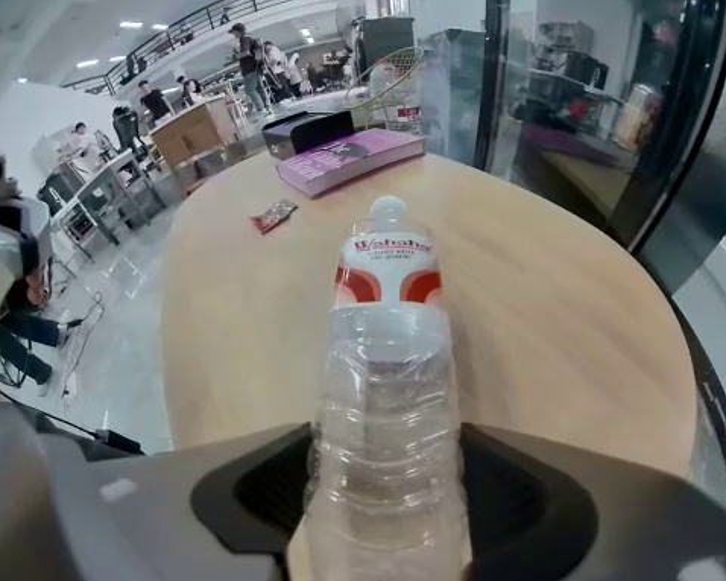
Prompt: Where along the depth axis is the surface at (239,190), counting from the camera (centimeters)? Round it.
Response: 45 centimeters.

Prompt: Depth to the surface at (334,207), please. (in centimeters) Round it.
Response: Maybe 31 centimeters.

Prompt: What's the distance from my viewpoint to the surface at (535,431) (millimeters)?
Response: I'd estimate 104 millimeters.

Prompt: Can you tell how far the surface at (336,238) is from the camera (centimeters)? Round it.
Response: About 26 centimeters.

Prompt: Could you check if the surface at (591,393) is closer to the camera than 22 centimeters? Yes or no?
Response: yes

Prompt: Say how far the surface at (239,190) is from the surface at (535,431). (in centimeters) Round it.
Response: I'd say 59 centimeters.

